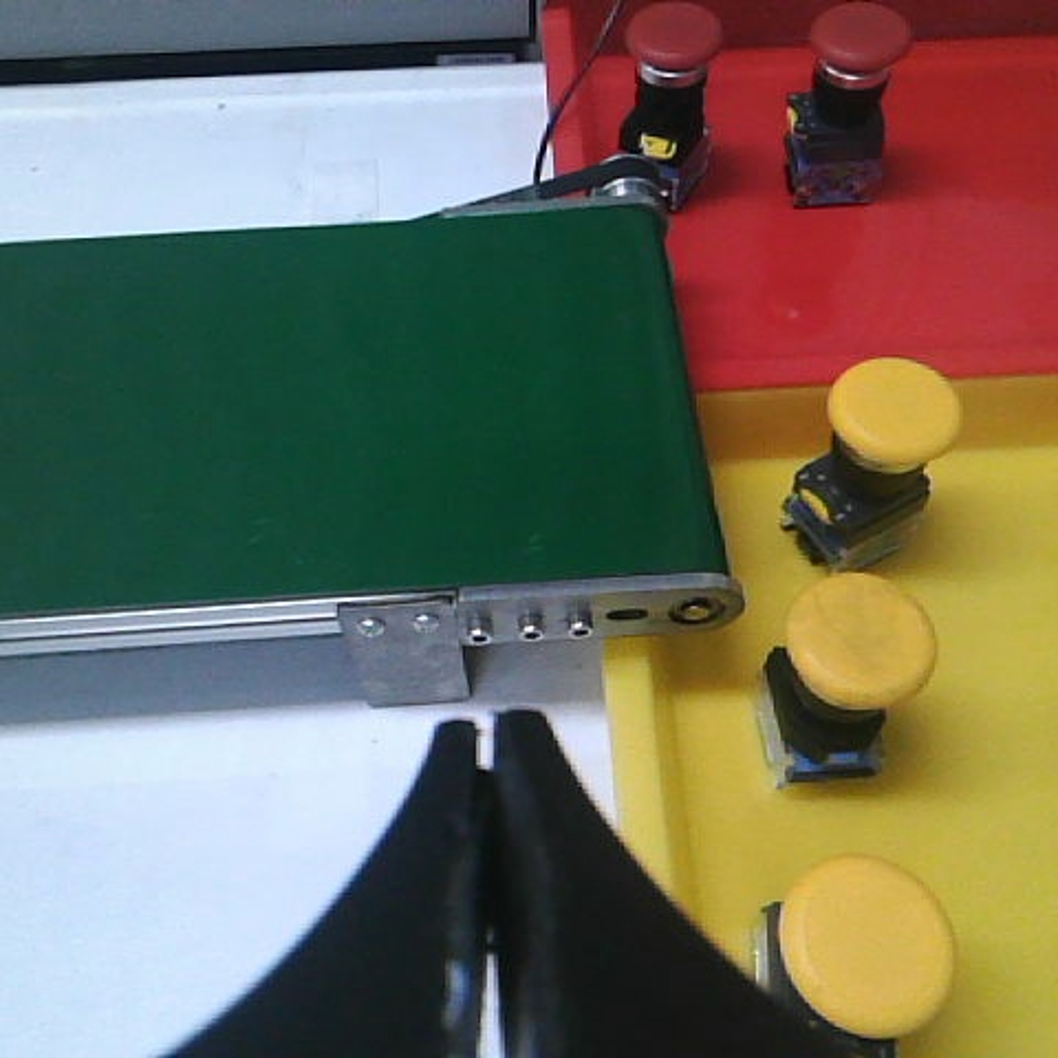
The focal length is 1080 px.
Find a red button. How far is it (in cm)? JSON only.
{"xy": [858, 38], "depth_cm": 41.5}
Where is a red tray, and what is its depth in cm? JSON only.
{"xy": [1026, 243], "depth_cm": 45.7}
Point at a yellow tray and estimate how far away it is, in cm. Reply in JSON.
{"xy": [1034, 792], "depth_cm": 33.2}
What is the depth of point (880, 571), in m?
0.375
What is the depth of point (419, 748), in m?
0.351
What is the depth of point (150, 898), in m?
0.328
